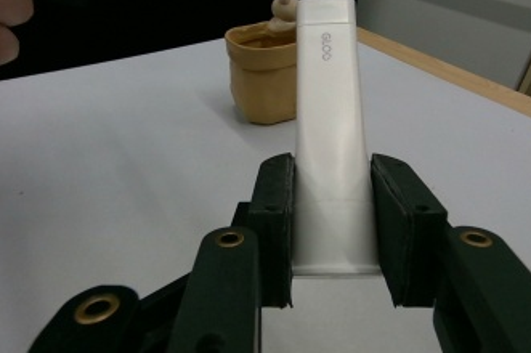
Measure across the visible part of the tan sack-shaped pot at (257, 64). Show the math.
Real size ≈ 9.6 cm
Opposite edges: (258, 23), (270, 122)
Size in pixels = √((270 - 258)² + (122 - 23)²) = 100 px
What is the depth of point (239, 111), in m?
0.352
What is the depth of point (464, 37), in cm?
138.0
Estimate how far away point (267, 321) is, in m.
0.185
